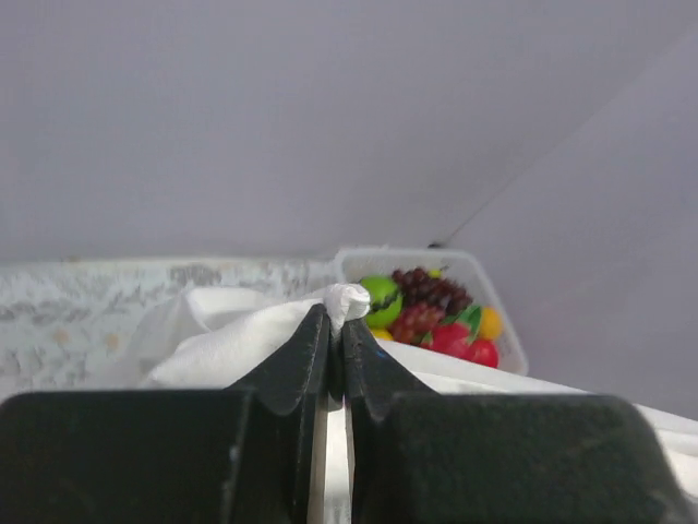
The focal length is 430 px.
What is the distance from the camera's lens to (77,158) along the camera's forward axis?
470 millimetres

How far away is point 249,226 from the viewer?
2.273 feet

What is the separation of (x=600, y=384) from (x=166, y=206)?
774 mm

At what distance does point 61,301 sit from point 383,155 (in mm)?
494

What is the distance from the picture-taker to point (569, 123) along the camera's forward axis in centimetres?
76.2

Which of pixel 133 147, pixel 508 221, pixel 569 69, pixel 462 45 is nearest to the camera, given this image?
pixel 133 147

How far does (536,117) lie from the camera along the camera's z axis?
0.71m

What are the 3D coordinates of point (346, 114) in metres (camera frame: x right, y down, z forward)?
(0.008, -0.197, 0.555)

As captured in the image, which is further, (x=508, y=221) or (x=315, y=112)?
(x=508, y=221)

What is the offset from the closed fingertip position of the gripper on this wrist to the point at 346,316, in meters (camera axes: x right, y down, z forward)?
(0.003, -0.003, -0.019)

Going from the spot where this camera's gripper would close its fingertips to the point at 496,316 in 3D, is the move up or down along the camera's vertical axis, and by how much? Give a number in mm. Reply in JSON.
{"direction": "down", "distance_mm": 76}

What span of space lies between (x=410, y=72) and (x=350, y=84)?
8.0cm

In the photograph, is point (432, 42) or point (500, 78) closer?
point (432, 42)

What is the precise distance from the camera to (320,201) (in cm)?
70.5

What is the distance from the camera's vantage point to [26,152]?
44.0cm

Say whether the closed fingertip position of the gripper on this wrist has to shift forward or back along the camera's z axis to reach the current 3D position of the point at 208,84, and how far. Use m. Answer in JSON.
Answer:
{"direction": "forward", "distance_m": 0.298}

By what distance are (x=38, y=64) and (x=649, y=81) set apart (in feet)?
2.69

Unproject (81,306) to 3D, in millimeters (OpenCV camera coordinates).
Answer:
(-345, 54, 564)

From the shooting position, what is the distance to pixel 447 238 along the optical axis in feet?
3.29

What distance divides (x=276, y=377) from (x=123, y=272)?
613 mm

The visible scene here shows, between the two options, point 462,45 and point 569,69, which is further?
point 569,69

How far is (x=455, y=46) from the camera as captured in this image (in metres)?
0.52

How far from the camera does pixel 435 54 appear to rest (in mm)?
517

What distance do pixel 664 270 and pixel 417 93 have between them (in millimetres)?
482

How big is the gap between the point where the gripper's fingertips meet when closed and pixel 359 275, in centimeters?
58.8

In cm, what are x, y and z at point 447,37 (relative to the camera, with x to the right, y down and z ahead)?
(12.6, -26.9, 50.0)

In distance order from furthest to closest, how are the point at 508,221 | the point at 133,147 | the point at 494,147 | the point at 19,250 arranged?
the point at 508,221 > the point at 494,147 > the point at 19,250 > the point at 133,147
